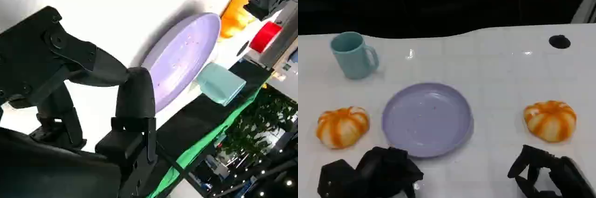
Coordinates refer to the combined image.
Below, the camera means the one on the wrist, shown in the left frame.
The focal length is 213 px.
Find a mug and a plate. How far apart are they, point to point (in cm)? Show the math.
Mug: at (220, 82), depth ≈ 50.7 cm
Plate: at (184, 53), depth ≈ 37.0 cm
Offset across the image ≈ 12.9 cm
Depth offset = 50.7 - 37.0 = 13.7 cm
Total distance = sqrt(offset across the image^2 + depth offset^2) = sqrt(12.9^2 + 13.7^2) = 18.8 cm
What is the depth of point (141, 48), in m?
0.27
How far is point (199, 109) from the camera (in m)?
1.00
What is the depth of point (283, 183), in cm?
455.0
